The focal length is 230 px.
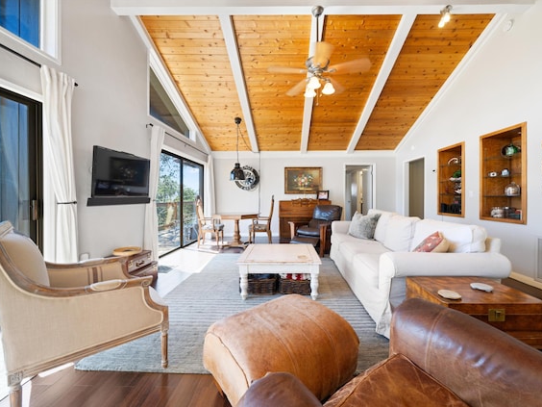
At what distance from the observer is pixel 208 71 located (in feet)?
13.0

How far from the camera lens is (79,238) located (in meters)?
2.47

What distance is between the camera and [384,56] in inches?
135

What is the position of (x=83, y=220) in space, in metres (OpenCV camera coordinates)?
(-1.95, 0.18, 2.52)

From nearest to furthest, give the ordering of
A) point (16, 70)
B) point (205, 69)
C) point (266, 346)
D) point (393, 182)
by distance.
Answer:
point (266, 346)
point (16, 70)
point (205, 69)
point (393, 182)

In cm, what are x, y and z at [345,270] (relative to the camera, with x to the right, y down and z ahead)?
(96, 85, 282)

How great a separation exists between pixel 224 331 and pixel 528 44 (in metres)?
4.65

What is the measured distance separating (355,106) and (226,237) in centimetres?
442

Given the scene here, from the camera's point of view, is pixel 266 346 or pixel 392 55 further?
pixel 392 55

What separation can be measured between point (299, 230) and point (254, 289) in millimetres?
2044

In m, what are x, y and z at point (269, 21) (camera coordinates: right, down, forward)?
(0.00, -2.48, 3.12)

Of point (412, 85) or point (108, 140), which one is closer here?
point (108, 140)

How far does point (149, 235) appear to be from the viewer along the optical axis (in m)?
3.45

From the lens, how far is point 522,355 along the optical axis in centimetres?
63

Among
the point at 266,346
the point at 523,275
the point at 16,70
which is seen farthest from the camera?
the point at 523,275

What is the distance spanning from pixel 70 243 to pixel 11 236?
1.05 m

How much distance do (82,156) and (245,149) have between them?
4012mm

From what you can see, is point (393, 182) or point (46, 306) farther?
point (393, 182)

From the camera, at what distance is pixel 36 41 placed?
218cm

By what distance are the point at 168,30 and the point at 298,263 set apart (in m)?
3.70

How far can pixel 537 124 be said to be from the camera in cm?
261

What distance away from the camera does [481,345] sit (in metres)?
0.69

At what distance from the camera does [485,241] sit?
1901 millimetres
